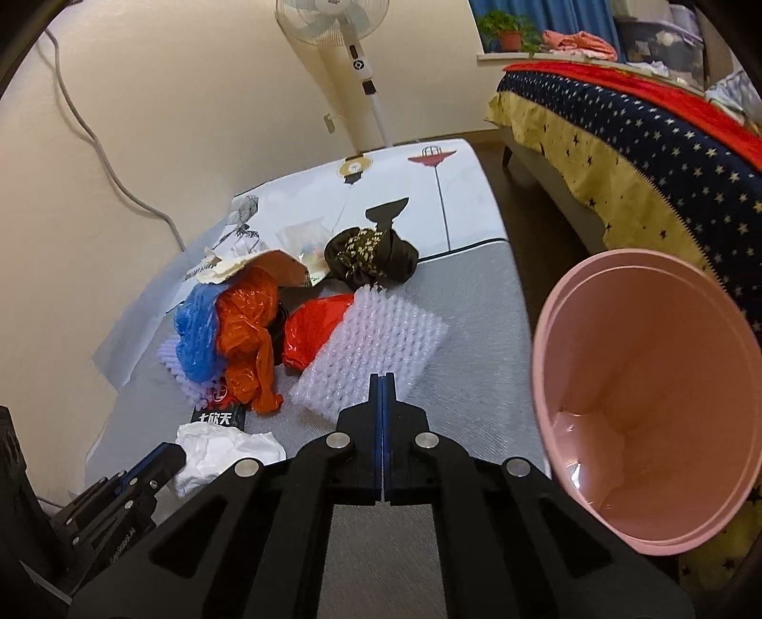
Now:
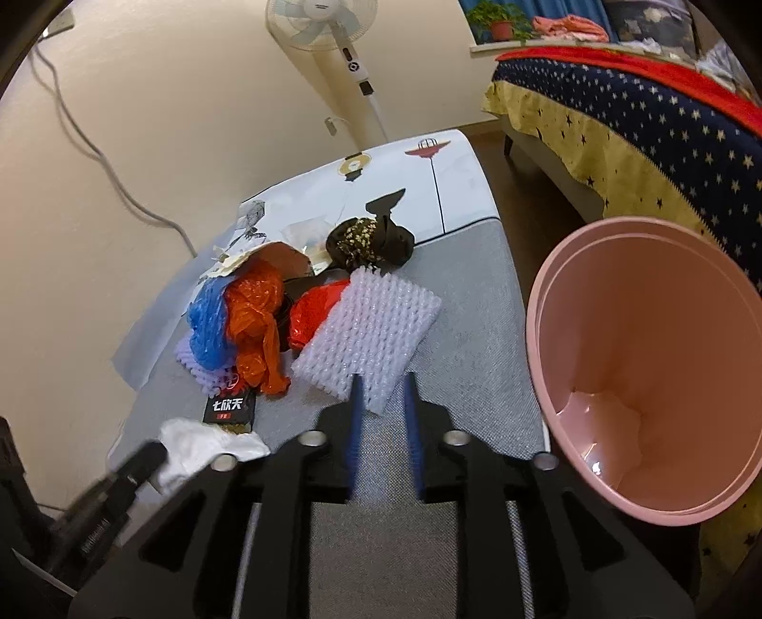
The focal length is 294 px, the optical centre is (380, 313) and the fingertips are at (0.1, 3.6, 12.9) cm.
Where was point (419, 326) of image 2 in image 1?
[425, 354]
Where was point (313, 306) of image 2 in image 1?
[310, 321]
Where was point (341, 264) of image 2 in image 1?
[339, 276]
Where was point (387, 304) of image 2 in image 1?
[392, 328]
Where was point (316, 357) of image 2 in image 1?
[317, 383]
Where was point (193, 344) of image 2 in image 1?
[179, 352]
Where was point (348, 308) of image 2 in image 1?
[352, 331]
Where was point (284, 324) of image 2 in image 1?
[278, 338]
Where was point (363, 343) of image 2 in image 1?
[366, 369]
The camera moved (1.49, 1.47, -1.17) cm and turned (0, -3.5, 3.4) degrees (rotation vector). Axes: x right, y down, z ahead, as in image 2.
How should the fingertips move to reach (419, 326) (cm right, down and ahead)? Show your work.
In image 1: (425, 354)
Lens distortion: small
Without the rotation = (425, 354) rotated by (0, 3.5, -3.4) degrees = (446, 351)
Shift in x = 446 - 419 = 27 px
Pixels from centre = 446 - 380 = 66 px
Depth = (focal length × move right - pixels from centre × move ahead) / shift = (294 × 1.49 - 66 × (-1.17)) / 27 = (438.06 - (-77.22)) / 27 = 515.28 / 27 = 19.1 cm
Right of the camera = (x - centre x) × depth / focal length = (419 - 380) × 19.1 / 294 = 2.5 cm
Down from the camera = (y - centre y) × depth / focal length = (326 - 313) × 19.1 / 294 = 0.8 cm
From the fingertips = (right, down, depth) - fingertips = (2.5, 0.8, 19.1) - (0.1, 3.6, 12.9) = (2.4, -2.8, 6.2) cm
If I closed now, would that point be between the fingertips? no
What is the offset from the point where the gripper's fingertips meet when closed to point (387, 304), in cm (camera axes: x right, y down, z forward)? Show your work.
In image 1: (392, 328)
Lens distortion: small
Without the rotation = (392, 328) rotated by (0, 3.5, -3.4) degrees = (411, 327)
Shift in x = 411 - 387 = 24 px
Pixels from centre = 411 - 380 = 31 px
Depth = (focal length × move right - pixels from centre × move ahead) / shift = (294 × 1.49 - 31 × (-1.17)) / 24 = (438.06 - (-36.27)) / 24 = 474.33 / 24 = 19.8 cm
Right of the camera = (x - centre x) × depth / focal length = (387 - 380) × 19.8 / 294 = 0.5 cm
Down from the camera = (y - centre y) × depth / focal length = (304 - 313) × 19.8 / 294 = -0.6 cm
From the fingertips = (right, down, depth) - fingertips = (0.5, -0.6, 19.8) - (0.1, 3.6, 12.9) = (0.4, -4.2, 6.9) cm
If I closed now, would that point be between the fingertips? no
